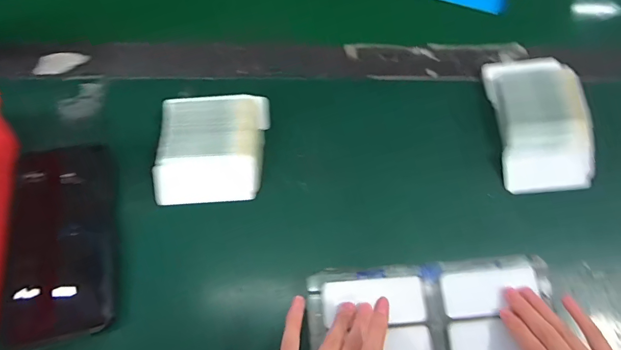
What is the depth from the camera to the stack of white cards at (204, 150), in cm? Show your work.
Edge pixels: (156, 152), (263, 151)
Actual size across the view ≈ 9.9 cm
Size in the image = √((263 - 156)² + (152 - 151)²) = 107 px
Focal length ≈ 390 px
Distance from the camera = focal length × actual size / size in the image = 390 × 9.9 / 107 = 36.1 cm
